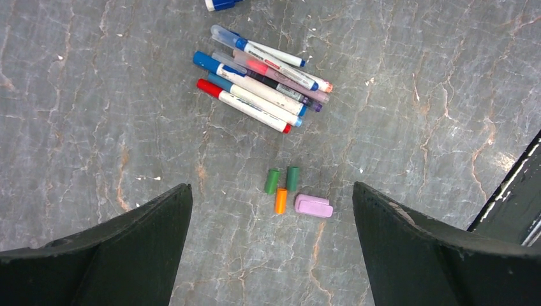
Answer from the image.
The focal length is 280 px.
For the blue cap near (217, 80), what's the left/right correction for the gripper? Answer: 6.4 centimetres to the left
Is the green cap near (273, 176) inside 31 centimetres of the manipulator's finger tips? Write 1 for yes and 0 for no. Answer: 1
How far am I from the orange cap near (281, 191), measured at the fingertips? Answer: about 19.4 centimetres
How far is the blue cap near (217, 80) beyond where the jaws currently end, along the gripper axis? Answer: about 19.1 centimetres
